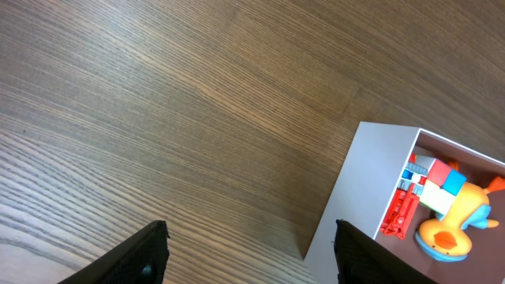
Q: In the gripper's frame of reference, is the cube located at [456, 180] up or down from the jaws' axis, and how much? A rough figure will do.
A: It's 9 cm down.
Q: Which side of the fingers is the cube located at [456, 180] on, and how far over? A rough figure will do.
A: Just about 23 cm right.
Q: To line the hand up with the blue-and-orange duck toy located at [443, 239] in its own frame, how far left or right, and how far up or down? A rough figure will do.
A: Move 23 cm right and 17 cm down.
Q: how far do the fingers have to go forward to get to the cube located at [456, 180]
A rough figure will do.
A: About 16 cm along the axis.
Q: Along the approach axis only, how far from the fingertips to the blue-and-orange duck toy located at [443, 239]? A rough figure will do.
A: 15 cm in the pointing direction.
